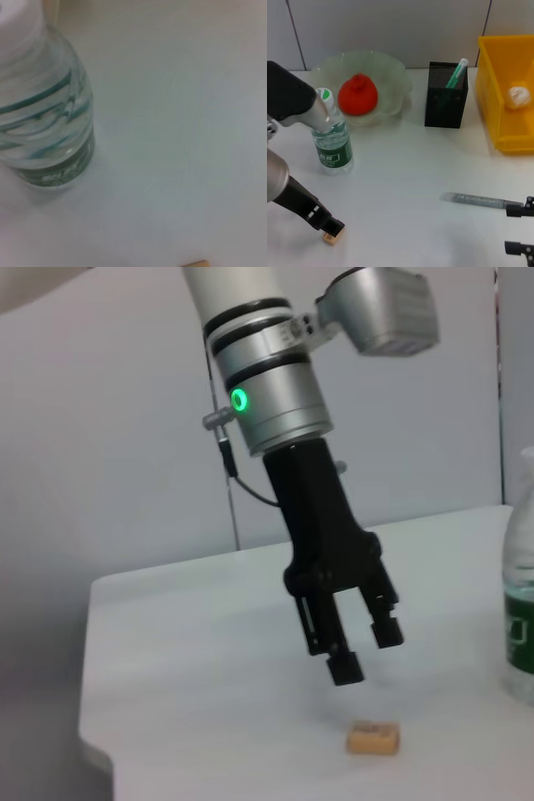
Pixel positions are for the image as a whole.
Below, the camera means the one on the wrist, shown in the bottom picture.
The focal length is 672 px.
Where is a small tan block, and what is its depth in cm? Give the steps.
Location: (372, 738)
Edge pixels: (347, 736), (399, 739)
Size in the image = sqrt((399 - 347)^2 + (739 - 736)^2) = 52 px
Real size: about 3.4 cm
Depth = focal length * real size / size in the image = 672 * 3.4 / 52 = 43.9 cm
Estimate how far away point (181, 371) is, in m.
0.86
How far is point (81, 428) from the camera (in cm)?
84.3
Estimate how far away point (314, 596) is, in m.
0.42
